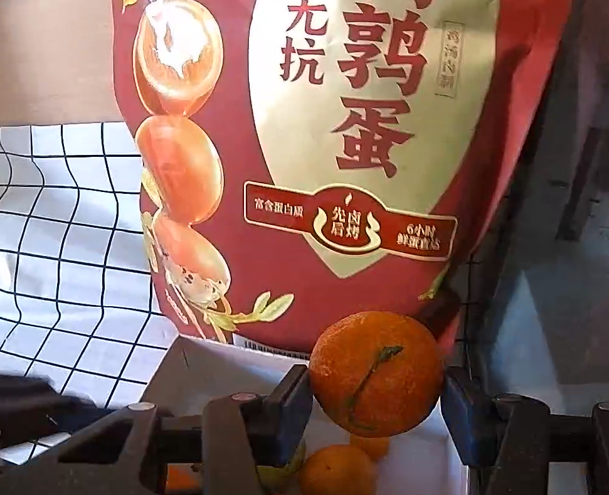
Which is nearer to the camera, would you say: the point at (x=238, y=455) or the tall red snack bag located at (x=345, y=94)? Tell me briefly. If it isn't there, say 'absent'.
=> The point at (x=238, y=455).
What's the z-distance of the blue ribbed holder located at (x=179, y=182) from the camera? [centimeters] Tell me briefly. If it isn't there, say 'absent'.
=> absent
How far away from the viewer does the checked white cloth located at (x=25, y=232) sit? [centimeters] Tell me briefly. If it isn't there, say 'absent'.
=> 39.9 cm, roughly.
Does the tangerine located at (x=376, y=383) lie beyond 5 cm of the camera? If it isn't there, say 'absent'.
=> Yes.
